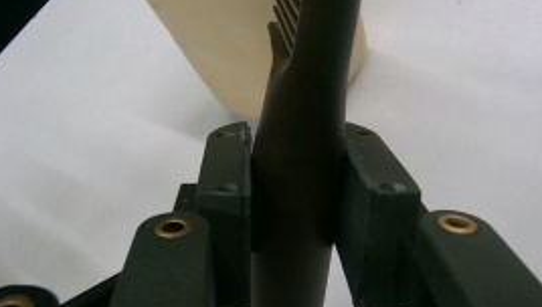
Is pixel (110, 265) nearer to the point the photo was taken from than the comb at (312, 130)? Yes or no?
No

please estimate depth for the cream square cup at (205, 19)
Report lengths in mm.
About 202 millimetres.

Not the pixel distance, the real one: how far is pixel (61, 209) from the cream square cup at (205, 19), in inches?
Close to 7 inches.

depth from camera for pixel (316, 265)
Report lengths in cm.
10 centimetres, roughly.

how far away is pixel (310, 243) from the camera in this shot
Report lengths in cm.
9 centimetres, roughly.

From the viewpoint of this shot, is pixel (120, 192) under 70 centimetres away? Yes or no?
Yes

